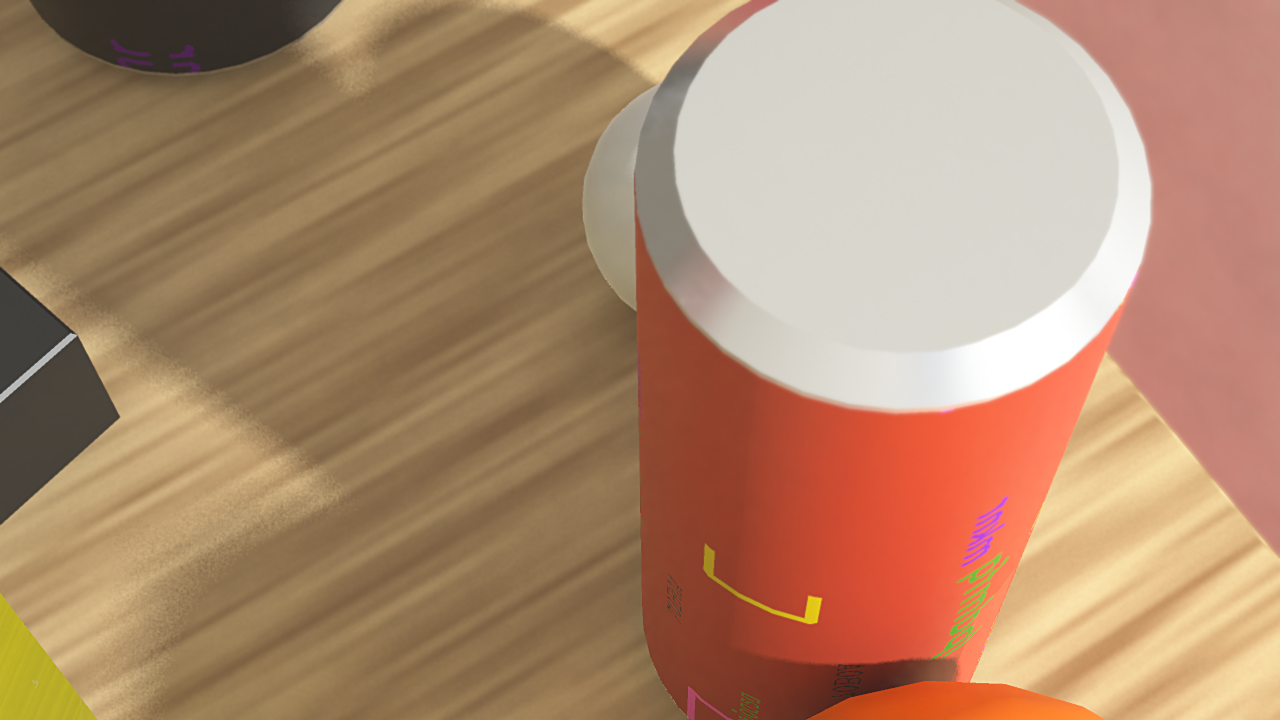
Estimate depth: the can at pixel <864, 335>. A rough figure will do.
Approx. 8 inches.
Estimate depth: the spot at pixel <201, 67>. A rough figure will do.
Approx. 15 inches.
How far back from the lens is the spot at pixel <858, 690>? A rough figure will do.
Approx. 11 inches.
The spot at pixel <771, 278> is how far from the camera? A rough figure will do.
Approx. 8 inches.
